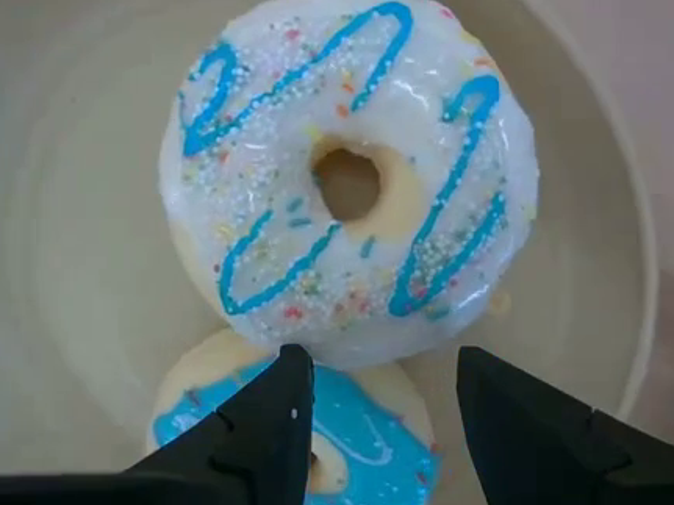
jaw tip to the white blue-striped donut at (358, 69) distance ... 60 mm.
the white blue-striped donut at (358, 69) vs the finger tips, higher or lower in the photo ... Higher.
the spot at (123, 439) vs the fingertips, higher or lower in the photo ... Lower.
